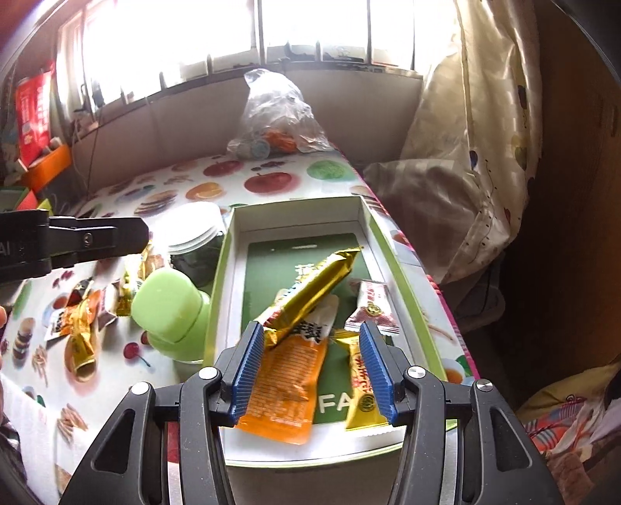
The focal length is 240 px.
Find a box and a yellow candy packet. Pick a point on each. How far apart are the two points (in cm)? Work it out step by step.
Box: pixel (333, 220), depth ≈ 27.4 cm
Yellow candy packet: pixel (311, 286), depth ≈ 17.9 cm
Difference across the image ≈ 7.3 cm
Depth difference = 27.4 - 17.9 = 9.5 cm
Straight-line distance = sqrt(difference across the image^2 + depth difference^2) = sqrt(7.3^2 + 9.5^2) = 12.0 cm
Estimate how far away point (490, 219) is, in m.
0.41
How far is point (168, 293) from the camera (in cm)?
13.6
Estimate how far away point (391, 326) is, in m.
0.15
